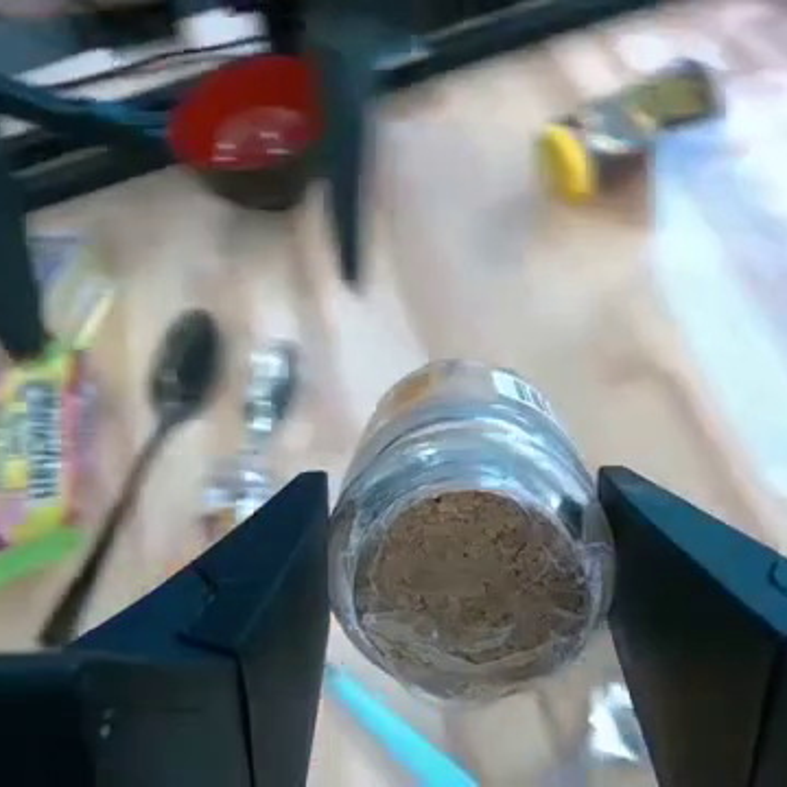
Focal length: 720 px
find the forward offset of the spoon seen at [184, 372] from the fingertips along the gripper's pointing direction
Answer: 30.5 cm.
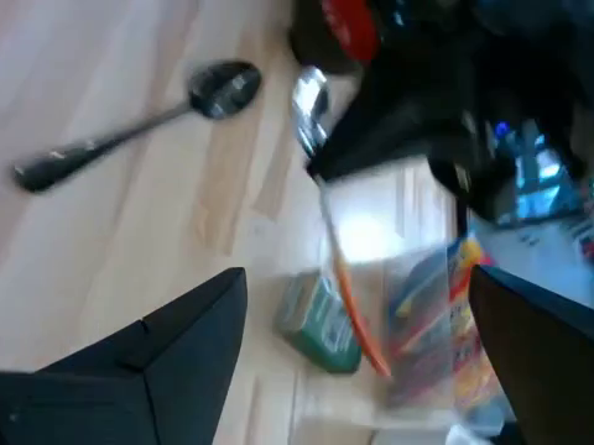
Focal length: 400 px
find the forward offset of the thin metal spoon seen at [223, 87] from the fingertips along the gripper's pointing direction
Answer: 24.9 cm.
